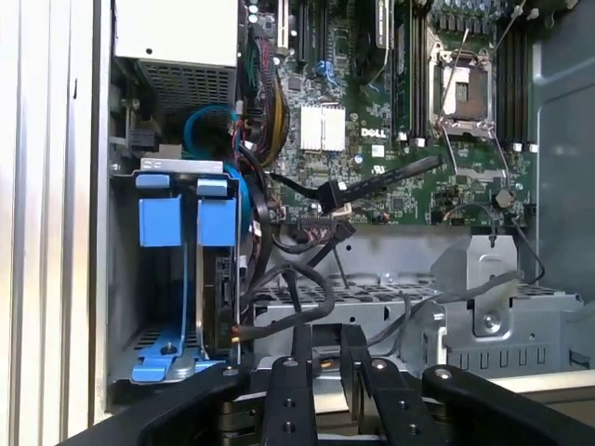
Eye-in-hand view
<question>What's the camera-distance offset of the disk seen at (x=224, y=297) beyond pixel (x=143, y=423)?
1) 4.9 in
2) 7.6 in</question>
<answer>1</answer>
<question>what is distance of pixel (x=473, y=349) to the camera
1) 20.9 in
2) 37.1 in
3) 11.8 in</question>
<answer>3</answer>
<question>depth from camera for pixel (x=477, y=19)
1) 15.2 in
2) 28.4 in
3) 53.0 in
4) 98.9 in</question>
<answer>1</answer>
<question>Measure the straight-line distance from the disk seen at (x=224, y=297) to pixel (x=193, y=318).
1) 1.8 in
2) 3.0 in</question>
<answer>1</answer>
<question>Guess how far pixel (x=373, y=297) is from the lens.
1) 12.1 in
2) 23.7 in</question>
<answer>1</answer>
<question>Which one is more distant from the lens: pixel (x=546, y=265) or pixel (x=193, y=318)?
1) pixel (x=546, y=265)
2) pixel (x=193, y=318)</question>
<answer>1</answer>
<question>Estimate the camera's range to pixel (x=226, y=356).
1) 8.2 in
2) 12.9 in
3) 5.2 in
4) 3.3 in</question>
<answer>1</answer>
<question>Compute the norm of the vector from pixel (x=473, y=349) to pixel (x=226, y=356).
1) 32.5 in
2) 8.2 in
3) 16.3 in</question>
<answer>2</answer>
